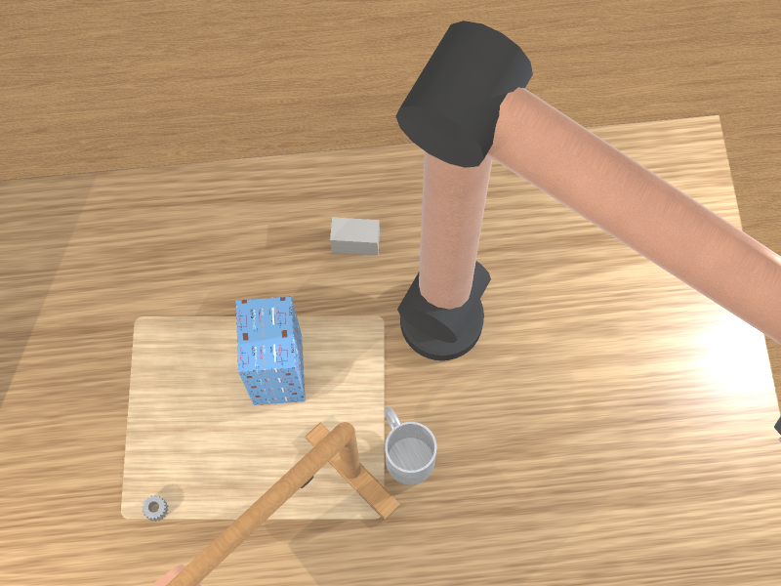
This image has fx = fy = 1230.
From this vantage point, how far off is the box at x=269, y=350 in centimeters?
Around 158 cm

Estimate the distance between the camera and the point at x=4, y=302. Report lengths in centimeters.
Around 179 cm

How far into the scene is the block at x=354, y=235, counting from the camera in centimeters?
Around 177 cm

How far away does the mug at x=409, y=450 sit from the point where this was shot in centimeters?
Around 171 cm

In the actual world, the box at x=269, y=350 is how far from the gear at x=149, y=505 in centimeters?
Around 29 cm

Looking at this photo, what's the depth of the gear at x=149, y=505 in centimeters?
Around 168 cm

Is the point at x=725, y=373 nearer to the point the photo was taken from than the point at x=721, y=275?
No

